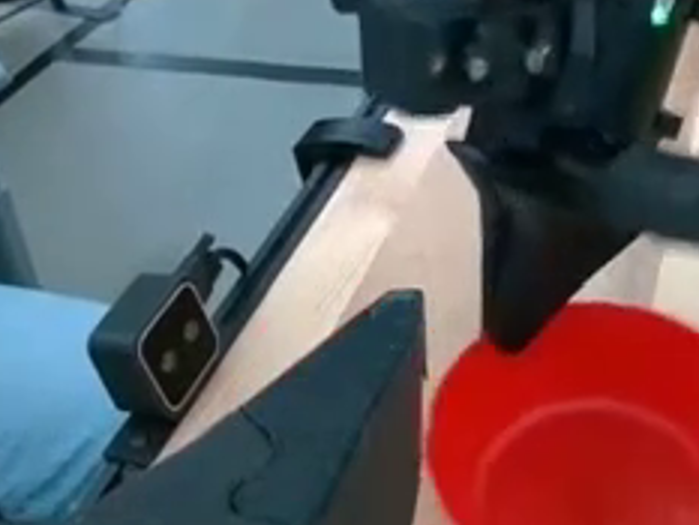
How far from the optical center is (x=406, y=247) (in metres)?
0.50

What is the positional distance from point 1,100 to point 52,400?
69.57 inches

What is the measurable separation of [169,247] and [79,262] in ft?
0.54

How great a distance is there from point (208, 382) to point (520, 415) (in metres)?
0.15

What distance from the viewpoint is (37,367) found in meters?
0.81

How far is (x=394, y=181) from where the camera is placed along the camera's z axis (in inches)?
21.25

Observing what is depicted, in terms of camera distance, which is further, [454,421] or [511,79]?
[454,421]

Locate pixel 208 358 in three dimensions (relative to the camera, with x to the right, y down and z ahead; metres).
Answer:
(-0.061, 0.042, 0.448)

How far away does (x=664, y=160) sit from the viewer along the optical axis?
0.874ft

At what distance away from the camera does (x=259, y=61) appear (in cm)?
230.1

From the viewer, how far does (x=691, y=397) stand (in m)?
0.36

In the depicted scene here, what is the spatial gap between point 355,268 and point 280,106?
1.68 meters

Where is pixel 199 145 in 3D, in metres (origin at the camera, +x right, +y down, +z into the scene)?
(-0.310, -0.248, 2.069)

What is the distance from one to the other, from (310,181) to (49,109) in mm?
1912

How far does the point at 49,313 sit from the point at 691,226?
68.0cm

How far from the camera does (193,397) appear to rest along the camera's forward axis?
1.459ft

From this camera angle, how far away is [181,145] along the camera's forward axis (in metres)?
2.08

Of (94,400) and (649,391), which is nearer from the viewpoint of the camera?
(649,391)

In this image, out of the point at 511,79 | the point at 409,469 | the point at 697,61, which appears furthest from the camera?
the point at 697,61

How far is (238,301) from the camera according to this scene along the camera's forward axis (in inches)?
19.11

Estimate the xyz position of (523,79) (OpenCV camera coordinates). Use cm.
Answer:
(5.4, -5.6, 29.1)

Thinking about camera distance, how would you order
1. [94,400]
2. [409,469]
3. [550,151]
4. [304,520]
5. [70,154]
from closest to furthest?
[304,520]
[409,469]
[550,151]
[94,400]
[70,154]

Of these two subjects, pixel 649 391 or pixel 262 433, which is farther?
pixel 649 391
